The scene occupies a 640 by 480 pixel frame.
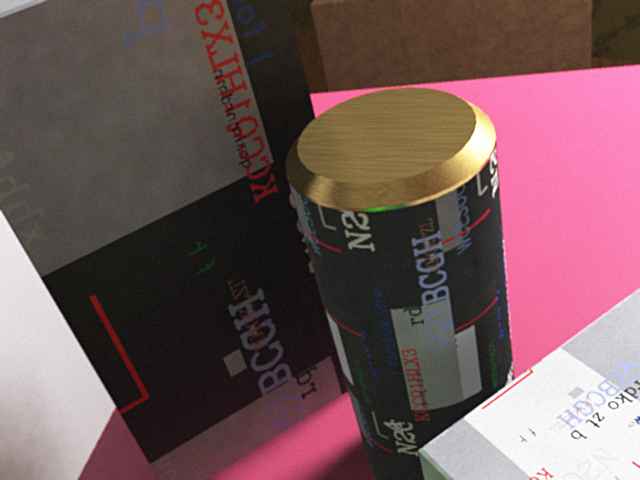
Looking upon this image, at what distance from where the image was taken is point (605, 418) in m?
0.170

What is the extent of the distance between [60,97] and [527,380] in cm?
13.7

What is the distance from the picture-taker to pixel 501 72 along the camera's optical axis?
42.71 inches

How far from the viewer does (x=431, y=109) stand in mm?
188

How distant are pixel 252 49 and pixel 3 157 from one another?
2.84 inches

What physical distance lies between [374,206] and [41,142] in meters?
0.088

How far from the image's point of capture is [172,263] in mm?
226

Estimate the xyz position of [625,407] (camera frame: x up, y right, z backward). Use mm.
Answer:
(-39, 71, -172)

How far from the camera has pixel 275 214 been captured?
237mm

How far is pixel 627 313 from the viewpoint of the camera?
0.635 feet

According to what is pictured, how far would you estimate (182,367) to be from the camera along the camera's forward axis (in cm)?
24.6

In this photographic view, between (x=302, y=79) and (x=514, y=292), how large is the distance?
151 millimetres

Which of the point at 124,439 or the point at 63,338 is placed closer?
the point at 124,439

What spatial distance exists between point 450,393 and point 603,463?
0.168ft

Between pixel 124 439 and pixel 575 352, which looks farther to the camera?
pixel 124 439

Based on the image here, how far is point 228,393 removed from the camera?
0.861ft

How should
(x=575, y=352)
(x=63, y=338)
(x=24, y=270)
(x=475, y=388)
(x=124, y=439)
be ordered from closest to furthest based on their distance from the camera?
1. (x=575, y=352)
2. (x=475, y=388)
3. (x=124, y=439)
4. (x=24, y=270)
5. (x=63, y=338)

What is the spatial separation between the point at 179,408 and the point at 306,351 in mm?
50

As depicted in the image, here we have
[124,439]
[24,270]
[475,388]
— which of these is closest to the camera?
[475,388]

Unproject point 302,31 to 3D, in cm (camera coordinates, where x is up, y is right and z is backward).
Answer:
(87.6, -7.3, -310.6)

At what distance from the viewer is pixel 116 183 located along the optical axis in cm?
20.5

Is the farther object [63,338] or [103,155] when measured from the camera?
[63,338]

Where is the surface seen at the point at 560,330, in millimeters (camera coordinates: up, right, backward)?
(-36, 97, -298)
